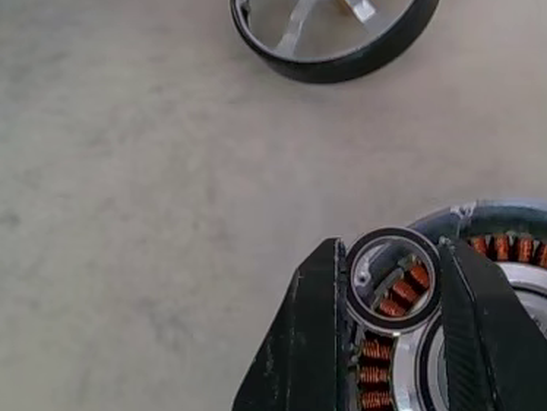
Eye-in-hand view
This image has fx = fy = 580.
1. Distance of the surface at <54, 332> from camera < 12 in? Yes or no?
Yes.
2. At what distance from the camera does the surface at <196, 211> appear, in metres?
About 0.184 m from the camera.
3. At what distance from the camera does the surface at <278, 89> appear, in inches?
Estimated at 7.8 in.
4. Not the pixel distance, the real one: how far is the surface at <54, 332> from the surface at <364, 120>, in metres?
Straight line: 0.113 m.
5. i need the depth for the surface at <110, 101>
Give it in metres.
Roughly 0.214 m from the viewpoint.
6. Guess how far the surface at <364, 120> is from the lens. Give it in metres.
Approximately 0.184 m.
